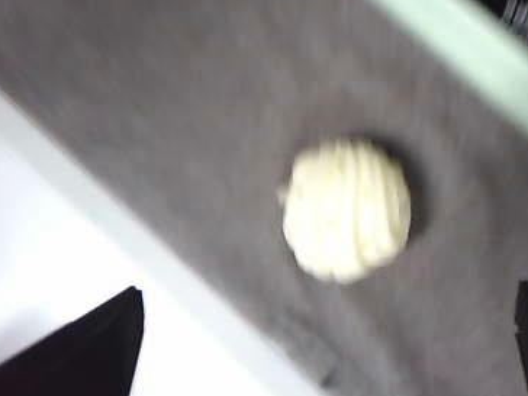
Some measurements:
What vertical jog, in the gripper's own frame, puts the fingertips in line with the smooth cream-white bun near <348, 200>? 3.9 cm down
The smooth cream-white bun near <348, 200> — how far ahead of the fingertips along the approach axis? About 12.7 cm
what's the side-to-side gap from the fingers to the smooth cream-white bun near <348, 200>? 0.7 cm right
